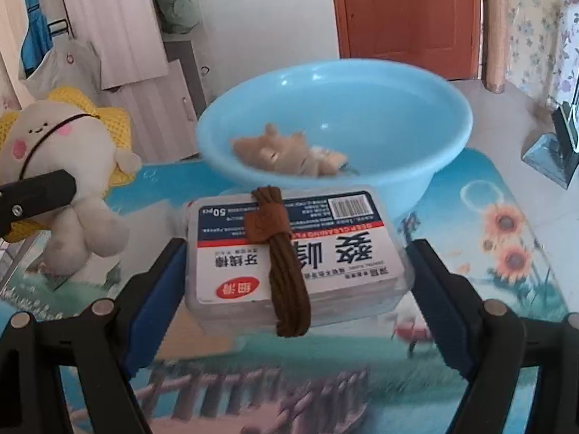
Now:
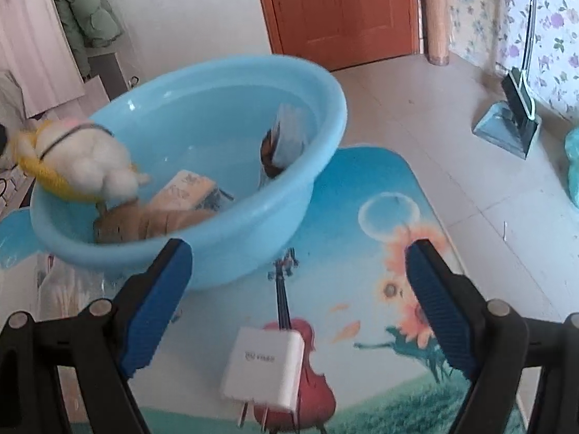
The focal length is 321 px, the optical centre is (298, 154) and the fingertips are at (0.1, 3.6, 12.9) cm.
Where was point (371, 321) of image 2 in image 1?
[477, 264]
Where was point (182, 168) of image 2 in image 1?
[314, 143]
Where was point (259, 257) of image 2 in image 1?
[391, 214]
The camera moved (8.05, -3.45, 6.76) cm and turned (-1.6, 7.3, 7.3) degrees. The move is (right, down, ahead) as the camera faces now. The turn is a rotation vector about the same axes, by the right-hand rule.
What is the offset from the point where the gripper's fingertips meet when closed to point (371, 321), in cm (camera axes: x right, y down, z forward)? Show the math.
In image 1: (477, 264)
Lens distortion: large, but it mostly cancels out here
With the camera's turn undone = (477, 264) rotated by (1.6, -7.3, -7.3) degrees = (436, 228)
Disparity in y = 228 - 321 = -93 px
Pixels from centre = 228 - 154 = 74 px
Depth = (focal length * move down - pixels from centre * move ahead) / disparity = (321 * (-3.45) - 74 * 6.76) / (-93) = (-1107.45 - 500.24) / (-93) = -1607.69 / (-93) = 17.3 cm
Right of the camera ≈ 4.4 cm
Down from the camera ≈ 10.1 cm
From the fingertips = (right, down, depth) - fingertips = (4.4, 10.1, 17.3) - (0.1, 3.6, 12.9) = (4.3, 6.5, 4.4) cm
Between the fingers? no
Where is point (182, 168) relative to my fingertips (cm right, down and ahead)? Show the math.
In image 1: (314, 143)
Lens distortion: small
With the camera's turn undone = (314, 143) rotated by (1.6, -7.3, -7.3) degrees = (271, 135)
Disparity in x = 271 - 182 = 89 px
Pixels from centre = 271 - 298 = -27 px
Depth = (focal length * move right - pixels from centre * move ahead) / disparity = (321 * 8.05 - (-27) * 6.76) / 89 = (2584.05 - (-182.52)) / 89 = 2766.57 / 89 = 31.1 cm
Right of the camera ≈ -11.8 cm
Down from the camera ≈ 1.3 cm
From the fingertips = (right, down, depth) - fingertips = (-11.8, 1.3, 31.1) - (0.1, 3.6, 12.9) = (-11.9, -2.3, 18.2) cm
Between the fingers? no
